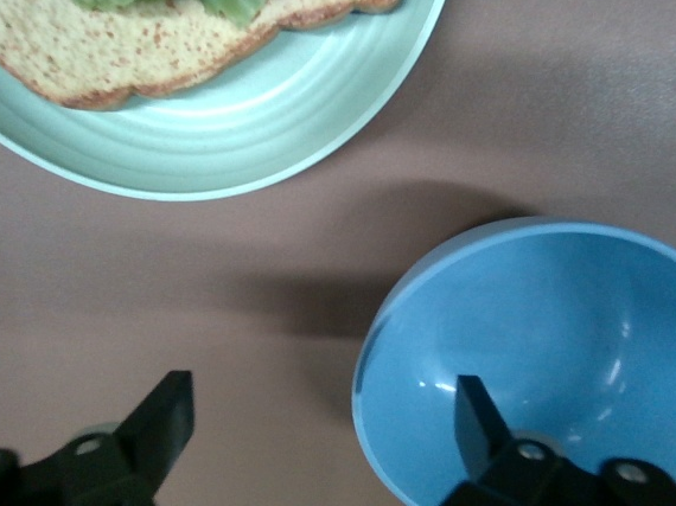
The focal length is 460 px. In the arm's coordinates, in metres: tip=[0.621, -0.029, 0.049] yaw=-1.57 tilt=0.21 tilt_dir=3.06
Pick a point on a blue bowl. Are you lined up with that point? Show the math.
Blue bowl: pixel (591, 328)
Spot straight below the gripper: (333, 324)
Offset right in the image: about 0.113 m
Offset up in the image: about 0.004 m
Image right, in the arm's axes = (cos(yaw), sin(yaw)) = (cos(-1.57), sin(-1.57)) = (0.001, -1.000)
Image up, in the arm's axes = (-sin(yaw), cos(yaw)) = (1.000, 0.001)
Move = offset right * image right + offset up * image up = 0.113 * (0.001, -1.000) + 0.004 * (1.000, 0.001) = (0.004, -0.113) m
Target = tip + move = (0.621, -0.029) + (0.004, -0.113) = (0.625, -0.142) m
Distance to move = sqrt(0.004^2 + (-0.113)^2) = 0.113 m
Lined up (within 0.02 m)? 0.113 >= 0.02, so no
